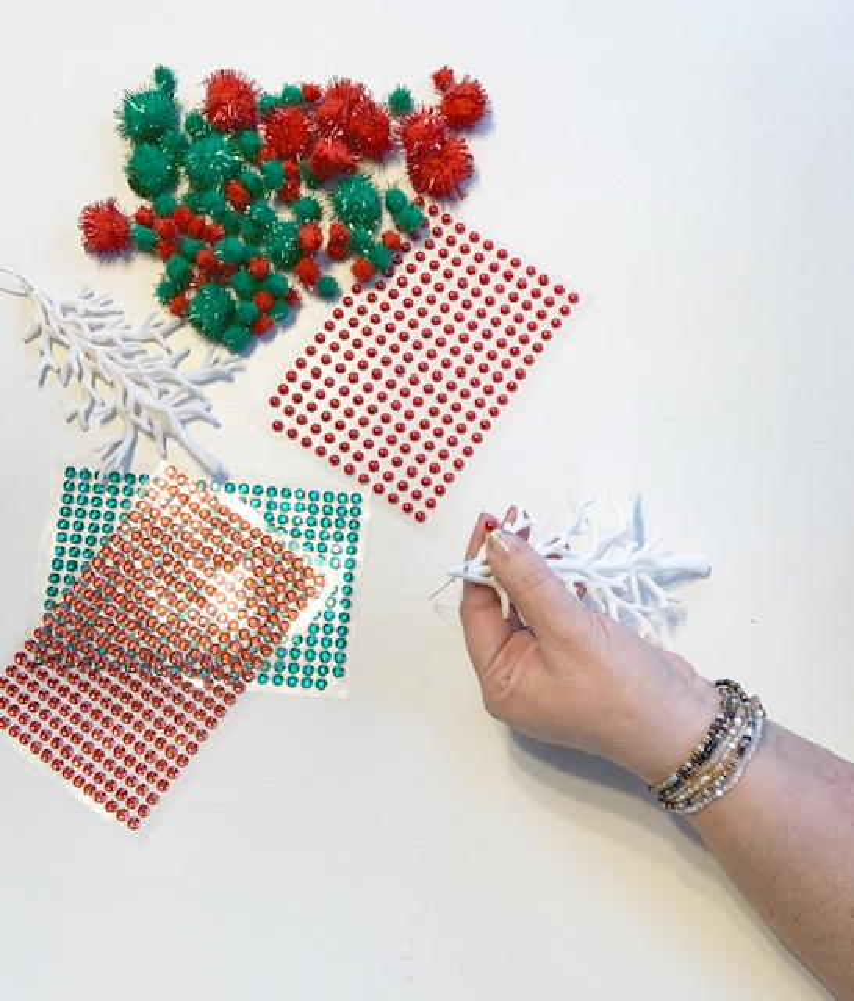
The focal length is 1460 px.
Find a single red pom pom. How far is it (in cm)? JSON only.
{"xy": [440, 168], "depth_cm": 67.2}
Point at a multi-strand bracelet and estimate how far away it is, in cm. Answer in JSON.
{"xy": [717, 754], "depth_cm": 58.8}
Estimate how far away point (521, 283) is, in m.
0.683
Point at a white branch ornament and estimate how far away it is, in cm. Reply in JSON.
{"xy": [602, 568], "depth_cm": 64.4}
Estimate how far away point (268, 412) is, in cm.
67.2
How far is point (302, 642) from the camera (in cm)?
65.8
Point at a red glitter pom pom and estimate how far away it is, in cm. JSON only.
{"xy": [230, 100], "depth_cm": 66.7}
